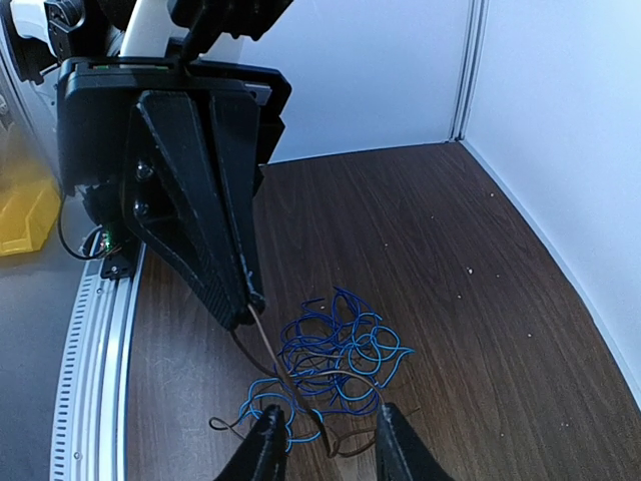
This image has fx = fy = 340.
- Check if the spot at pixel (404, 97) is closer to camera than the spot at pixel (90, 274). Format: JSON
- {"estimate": false}
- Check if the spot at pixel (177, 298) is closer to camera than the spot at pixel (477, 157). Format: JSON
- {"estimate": true}
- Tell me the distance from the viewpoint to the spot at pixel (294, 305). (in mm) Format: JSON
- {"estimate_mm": 471}
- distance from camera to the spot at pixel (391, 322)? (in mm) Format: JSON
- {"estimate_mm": 448}
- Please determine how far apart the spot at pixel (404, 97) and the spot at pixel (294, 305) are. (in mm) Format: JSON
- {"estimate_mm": 528}
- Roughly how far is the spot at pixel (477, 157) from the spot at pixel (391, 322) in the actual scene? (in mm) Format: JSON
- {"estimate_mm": 478}
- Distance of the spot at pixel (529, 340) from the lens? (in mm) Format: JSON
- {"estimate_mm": 410}
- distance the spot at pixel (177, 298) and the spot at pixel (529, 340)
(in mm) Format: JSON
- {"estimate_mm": 523}
